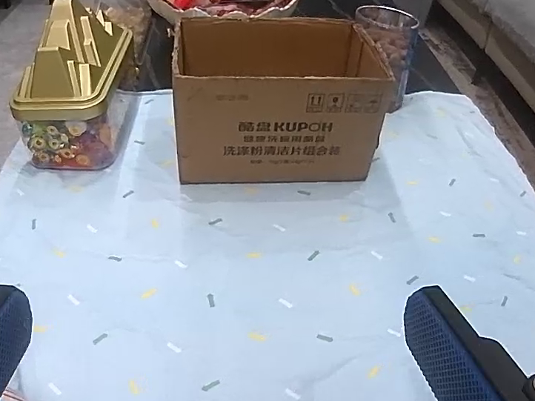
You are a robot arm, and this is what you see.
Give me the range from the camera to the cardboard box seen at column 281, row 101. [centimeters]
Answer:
46.8 centimeters.
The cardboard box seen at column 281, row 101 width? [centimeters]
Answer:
24.2 centimeters.
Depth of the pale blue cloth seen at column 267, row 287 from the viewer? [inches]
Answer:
17.3 inches.
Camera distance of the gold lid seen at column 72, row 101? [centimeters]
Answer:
50.5 centimeters.
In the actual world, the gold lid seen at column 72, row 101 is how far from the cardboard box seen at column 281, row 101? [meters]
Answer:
0.237 meters.
